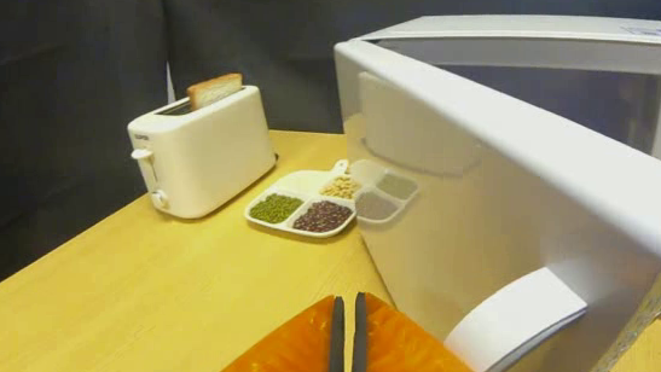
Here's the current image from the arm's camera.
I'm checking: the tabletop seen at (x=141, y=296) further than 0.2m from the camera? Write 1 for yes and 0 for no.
1
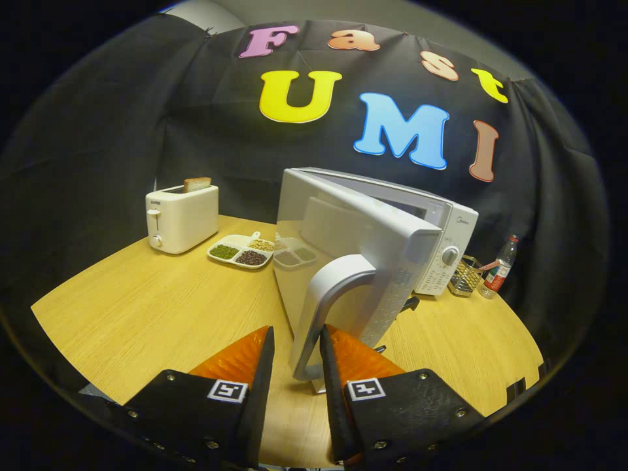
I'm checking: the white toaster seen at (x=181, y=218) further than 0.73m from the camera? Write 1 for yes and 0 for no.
0
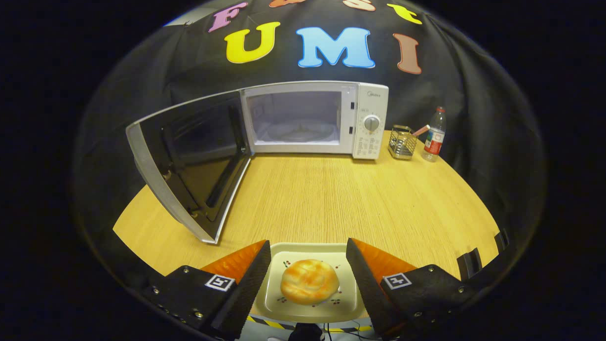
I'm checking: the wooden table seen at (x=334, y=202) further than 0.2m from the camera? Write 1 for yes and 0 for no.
1
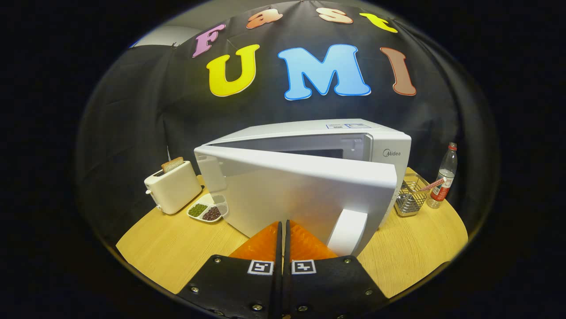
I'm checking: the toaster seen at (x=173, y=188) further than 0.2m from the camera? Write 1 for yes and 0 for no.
1
